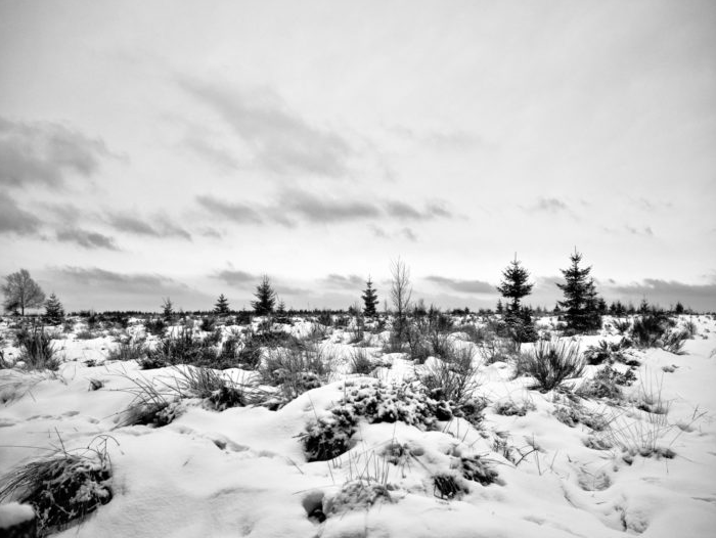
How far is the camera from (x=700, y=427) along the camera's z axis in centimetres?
338

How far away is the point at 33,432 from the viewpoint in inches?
98.7

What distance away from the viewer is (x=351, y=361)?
5.48 metres

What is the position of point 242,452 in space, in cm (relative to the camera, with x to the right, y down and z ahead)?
(-78, 125, 222)

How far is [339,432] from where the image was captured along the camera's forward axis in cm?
245

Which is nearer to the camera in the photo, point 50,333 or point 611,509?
point 611,509

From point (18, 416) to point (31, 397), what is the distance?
64 centimetres

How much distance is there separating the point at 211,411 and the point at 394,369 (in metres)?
3.09

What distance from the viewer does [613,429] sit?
3392 mm

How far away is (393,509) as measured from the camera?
156 cm

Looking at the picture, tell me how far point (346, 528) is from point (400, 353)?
5.55 meters

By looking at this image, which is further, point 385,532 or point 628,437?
point 628,437

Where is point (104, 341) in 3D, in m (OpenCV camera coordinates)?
(-7.12, 2.05, 9.21)

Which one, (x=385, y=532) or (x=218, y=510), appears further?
(x=218, y=510)

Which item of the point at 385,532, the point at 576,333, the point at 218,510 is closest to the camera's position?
the point at 385,532

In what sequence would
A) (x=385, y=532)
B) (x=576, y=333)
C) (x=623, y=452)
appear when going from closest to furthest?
(x=385, y=532) → (x=623, y=452) → (x=576, y=333)

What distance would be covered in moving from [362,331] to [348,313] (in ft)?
39.7

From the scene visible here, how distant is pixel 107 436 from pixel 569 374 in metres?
5.76

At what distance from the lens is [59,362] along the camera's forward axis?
5054 mm

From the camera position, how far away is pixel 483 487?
1918mm

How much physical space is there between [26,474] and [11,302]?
49162 millimetres

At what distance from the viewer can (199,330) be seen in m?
11.1

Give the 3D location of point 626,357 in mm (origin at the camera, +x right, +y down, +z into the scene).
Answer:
(4826, 1601, 5870)
